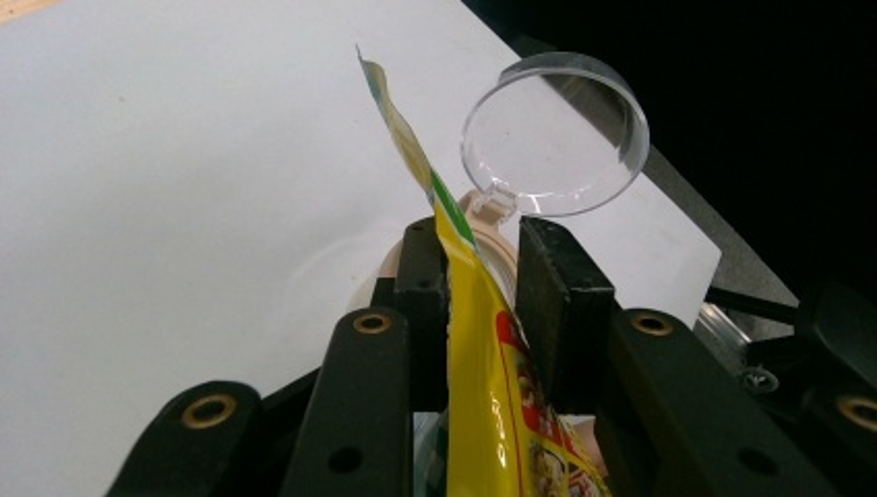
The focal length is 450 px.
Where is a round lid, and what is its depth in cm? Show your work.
Pixel: (540, 181)
Edges: (503, 204), (613, 71)
Span in the image = √((613 − 503)² + (204 − 71)²) = 173 px
Physical span ≈ 7.9 cm
Depth = focal length × physical span / span in the image = 450 × 7.9 / 173 = 20.5 cm
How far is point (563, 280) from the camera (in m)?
0.081
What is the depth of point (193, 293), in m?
0.255
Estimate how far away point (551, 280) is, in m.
0.085
